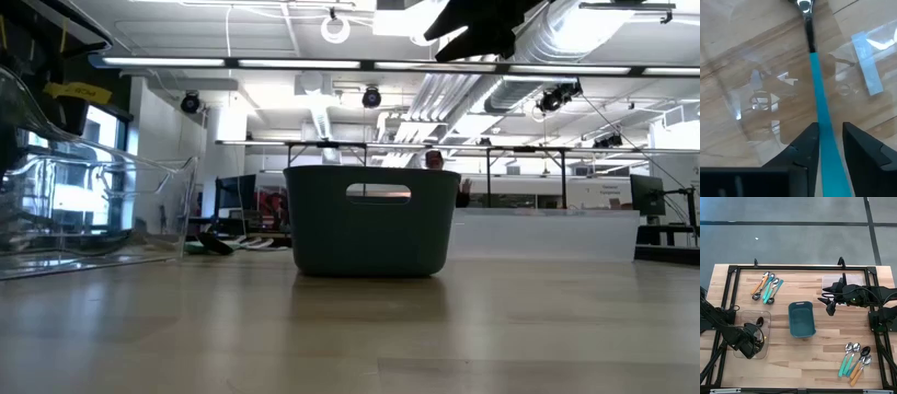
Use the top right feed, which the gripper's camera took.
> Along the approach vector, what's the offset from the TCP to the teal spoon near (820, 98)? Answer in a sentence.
In the pointing direction, the distance still to close between the jaws and the teal spoon near (820, 98) is 1.1 centimetres.
